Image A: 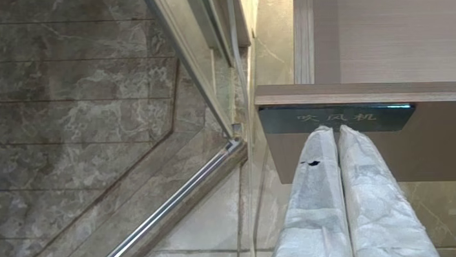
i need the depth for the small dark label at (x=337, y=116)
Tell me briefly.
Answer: About 0.269 meters from the camera.
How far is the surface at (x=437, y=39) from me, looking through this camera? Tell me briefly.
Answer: Maybe 0.442 meters.
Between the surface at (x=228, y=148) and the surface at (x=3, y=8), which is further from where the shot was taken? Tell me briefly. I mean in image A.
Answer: The surface at (x=3, y=8), by depth.
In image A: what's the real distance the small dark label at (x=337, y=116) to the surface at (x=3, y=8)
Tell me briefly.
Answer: ~0.733 meters
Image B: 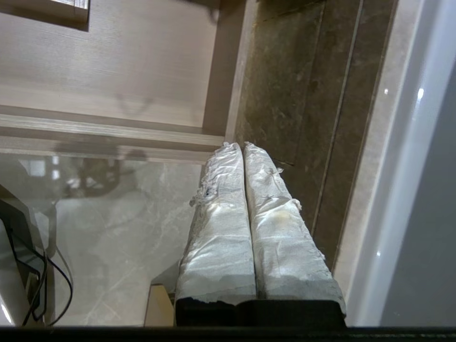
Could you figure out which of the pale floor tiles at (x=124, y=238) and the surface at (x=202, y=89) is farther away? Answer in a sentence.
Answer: I think the pale floor tiles at (x=124, y=238).
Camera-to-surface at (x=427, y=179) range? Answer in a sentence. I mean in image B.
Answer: It's roughly 0.445 meters from the lens.
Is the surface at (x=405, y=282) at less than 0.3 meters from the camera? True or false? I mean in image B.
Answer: False
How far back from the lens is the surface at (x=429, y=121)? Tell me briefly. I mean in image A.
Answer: About 0.265 meters from the camera.
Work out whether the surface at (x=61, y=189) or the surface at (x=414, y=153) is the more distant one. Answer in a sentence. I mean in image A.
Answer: The surface at (x=61, y=189) is more distant.
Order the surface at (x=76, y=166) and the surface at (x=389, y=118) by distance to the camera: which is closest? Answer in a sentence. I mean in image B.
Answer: The surface at (x=389, y=118) is closer to the camera.
